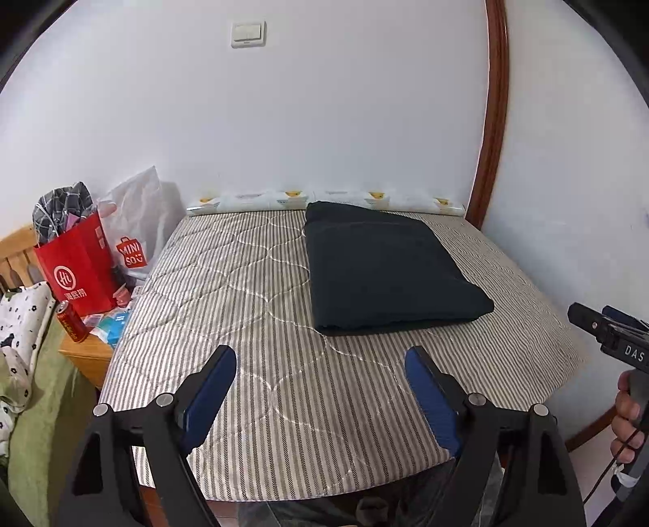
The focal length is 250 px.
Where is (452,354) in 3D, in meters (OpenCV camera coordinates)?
(0.178, 0.100, 0.292)

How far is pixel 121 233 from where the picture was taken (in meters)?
0.518

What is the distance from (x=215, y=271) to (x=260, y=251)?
3.68 inches

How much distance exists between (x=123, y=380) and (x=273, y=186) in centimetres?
62.3

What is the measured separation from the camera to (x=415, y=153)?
0.693 m

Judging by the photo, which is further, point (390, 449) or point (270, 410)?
point (270, 410)

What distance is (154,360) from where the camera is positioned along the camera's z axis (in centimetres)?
25.9

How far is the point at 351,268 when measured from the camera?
355mm

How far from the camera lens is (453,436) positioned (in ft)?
0.200

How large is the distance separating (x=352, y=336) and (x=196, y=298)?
241 mm

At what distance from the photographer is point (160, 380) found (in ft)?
0.777

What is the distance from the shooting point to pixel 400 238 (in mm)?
417

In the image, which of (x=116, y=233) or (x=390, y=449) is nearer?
(x=390, y=449)

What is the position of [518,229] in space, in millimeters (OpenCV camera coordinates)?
(663, -169, 629)

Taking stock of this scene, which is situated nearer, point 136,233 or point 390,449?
point 390,449

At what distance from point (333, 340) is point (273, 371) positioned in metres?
0.084

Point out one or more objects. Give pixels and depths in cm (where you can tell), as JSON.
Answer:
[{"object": "low wooden stand", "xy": [84, 352]}, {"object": "white wall", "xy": [324, 134], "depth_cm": 62.3}]

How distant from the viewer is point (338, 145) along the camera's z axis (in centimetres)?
64.8
